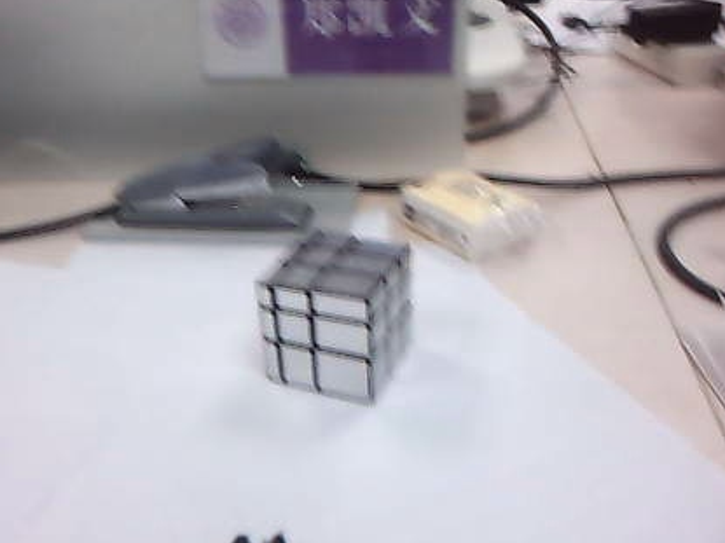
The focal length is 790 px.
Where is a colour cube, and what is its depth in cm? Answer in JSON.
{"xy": [334, 301], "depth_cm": 35.6}
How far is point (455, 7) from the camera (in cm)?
53.9
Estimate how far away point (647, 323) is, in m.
0.42
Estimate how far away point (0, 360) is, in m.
0.42
